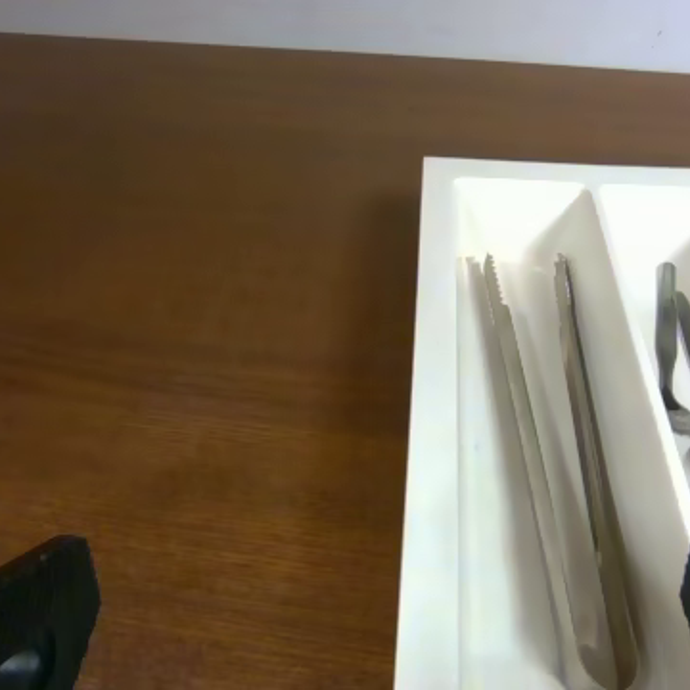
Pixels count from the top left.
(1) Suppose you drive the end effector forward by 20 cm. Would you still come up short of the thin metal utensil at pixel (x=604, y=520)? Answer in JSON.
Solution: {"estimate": false}
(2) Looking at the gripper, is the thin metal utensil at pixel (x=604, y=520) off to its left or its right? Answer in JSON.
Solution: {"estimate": "right"}
